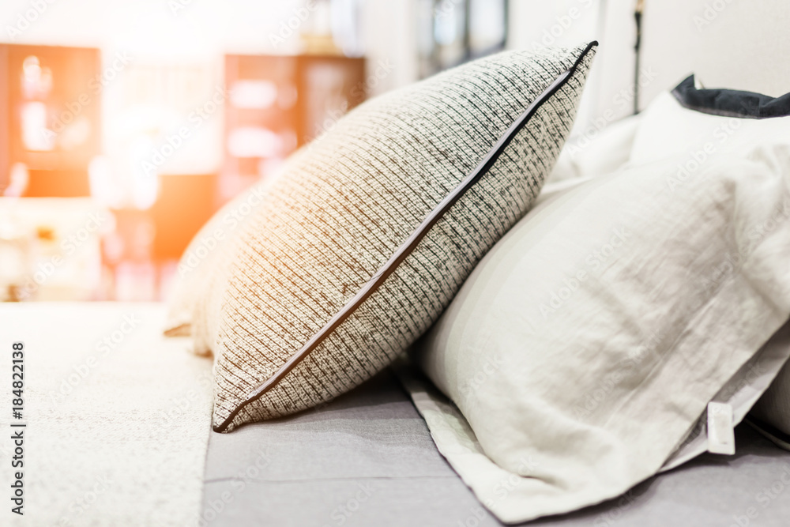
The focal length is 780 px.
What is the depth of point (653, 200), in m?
0.643
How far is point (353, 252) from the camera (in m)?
0.690
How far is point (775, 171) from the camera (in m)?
0.627
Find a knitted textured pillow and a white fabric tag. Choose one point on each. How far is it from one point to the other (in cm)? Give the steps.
Knitted textured pillow: at (383, 229), depth: about 69.3 cm
White fabric tag: at (720, 429), depth: about 63.3 cm
Difference across the image: about 31.9 cm
Depth difference = 69.3 - 63.3 = 6.0 cm
Distance = sqrt(difference across the image^2 + depth difference^2) = sqrt(31.9^2 + 6.0^2) = 32.5 cm
